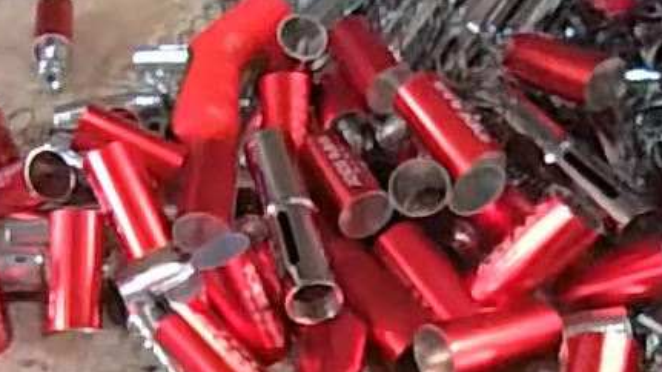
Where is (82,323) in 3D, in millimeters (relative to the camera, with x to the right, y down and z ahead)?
(-125, 69, 445)

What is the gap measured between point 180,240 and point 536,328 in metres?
0.174

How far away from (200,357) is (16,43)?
0.375 metres

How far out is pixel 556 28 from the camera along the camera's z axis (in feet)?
1.937

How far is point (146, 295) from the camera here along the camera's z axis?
460 mm

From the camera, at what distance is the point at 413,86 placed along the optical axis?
0.502m

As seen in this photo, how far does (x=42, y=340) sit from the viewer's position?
0.459 meters

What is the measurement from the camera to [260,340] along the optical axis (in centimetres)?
43.3

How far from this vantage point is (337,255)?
483 mm

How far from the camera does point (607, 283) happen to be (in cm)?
47.6

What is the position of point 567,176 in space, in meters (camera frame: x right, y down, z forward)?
(0.120, -0.004, 0.508)

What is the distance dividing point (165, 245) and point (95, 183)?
1.93 inches

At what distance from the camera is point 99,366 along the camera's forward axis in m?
0.446

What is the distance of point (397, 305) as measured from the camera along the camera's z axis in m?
0.464

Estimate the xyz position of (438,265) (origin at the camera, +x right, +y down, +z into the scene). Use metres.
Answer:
(0.052, 0.040, 0.475)

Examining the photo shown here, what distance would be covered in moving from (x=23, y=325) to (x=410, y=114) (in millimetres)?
236
